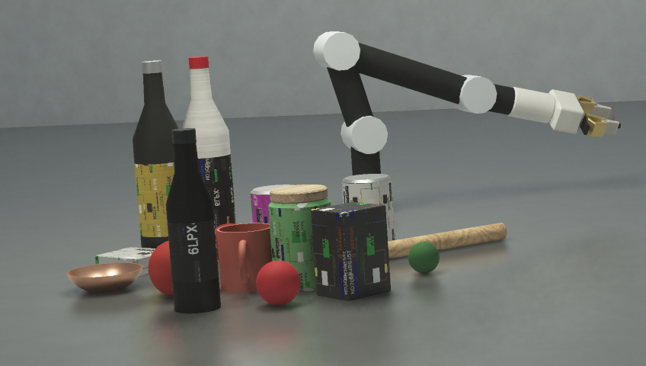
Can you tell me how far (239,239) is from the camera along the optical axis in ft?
6.988

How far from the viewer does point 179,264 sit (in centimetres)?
202.0

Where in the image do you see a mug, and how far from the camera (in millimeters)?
(242, 255), 2097 millimeters

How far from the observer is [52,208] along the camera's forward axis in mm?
3095

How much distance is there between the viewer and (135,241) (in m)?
2.628

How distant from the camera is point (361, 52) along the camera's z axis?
2.705m

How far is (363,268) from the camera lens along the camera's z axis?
204.7 cm

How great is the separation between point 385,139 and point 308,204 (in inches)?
25.09

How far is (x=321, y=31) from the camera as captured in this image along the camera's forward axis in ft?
15.534

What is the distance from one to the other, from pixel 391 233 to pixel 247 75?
8.187 ft

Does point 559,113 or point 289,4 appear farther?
point 289,4

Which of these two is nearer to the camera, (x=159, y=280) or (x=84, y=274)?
(x=159, y=280)

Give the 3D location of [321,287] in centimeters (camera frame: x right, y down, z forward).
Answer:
(-0.1, 13.6, 207.3)

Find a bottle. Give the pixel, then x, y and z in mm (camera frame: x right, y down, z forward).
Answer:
(191, 231), at (-165, 61, 2010)

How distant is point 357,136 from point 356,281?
695 millimetres

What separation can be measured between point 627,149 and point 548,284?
1427 mm

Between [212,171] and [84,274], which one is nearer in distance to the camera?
[84,274]

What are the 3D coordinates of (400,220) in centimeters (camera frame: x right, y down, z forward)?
(12.8, 6.3, 265.5)

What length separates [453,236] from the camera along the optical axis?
92.52 inches
